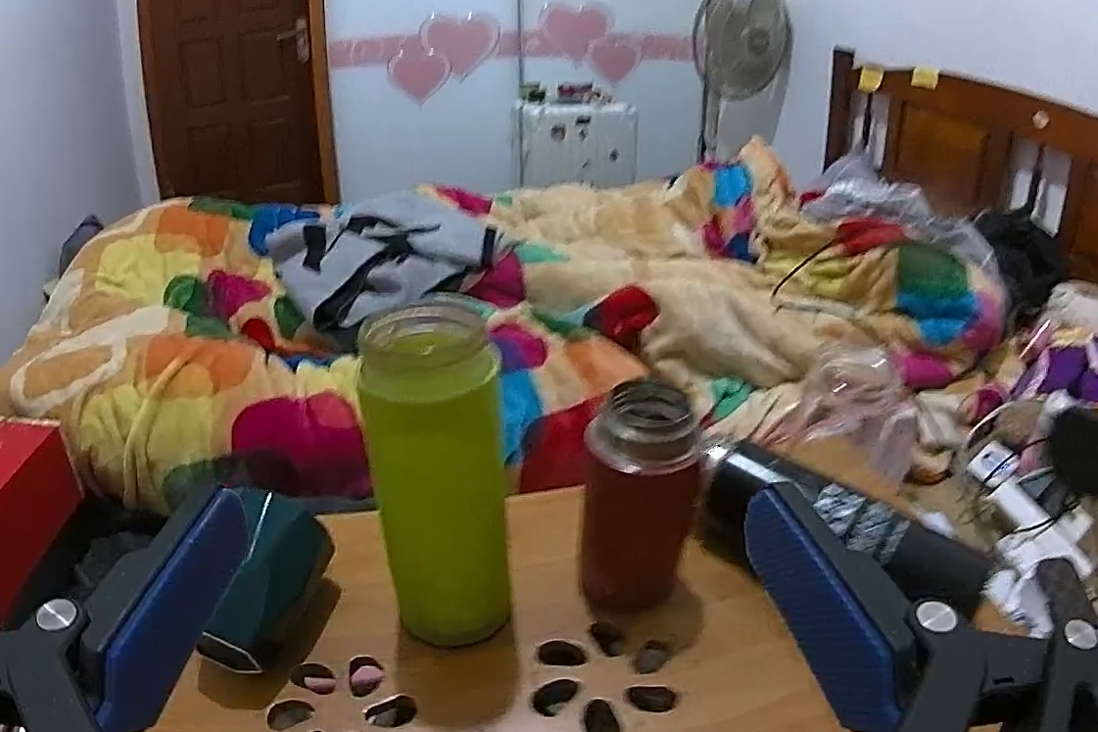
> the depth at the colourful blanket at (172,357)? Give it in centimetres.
56.8 cm
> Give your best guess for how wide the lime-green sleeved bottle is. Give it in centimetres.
5.8 cm
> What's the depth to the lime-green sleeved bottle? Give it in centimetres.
23.3 cm
